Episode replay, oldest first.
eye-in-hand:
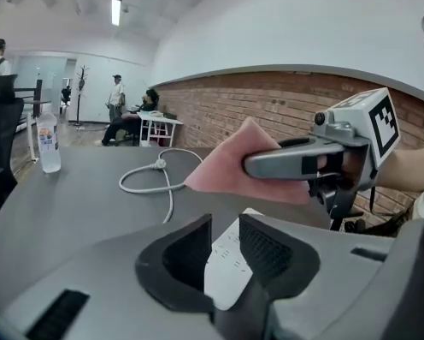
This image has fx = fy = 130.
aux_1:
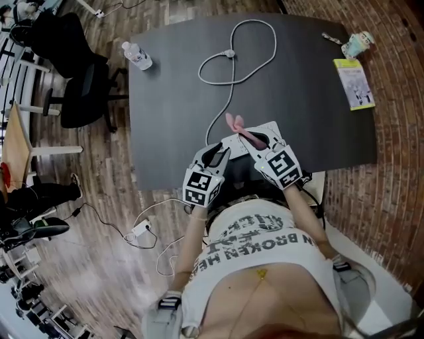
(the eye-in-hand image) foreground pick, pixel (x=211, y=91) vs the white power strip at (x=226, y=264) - The white power strip at (x=226, y=264)
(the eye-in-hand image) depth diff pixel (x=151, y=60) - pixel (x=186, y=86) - 139.5cm
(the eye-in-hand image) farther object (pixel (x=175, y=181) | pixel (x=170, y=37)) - Pixel (x=170, y=37)
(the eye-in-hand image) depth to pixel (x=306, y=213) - 39.5cm
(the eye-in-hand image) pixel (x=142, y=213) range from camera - 28.6cm
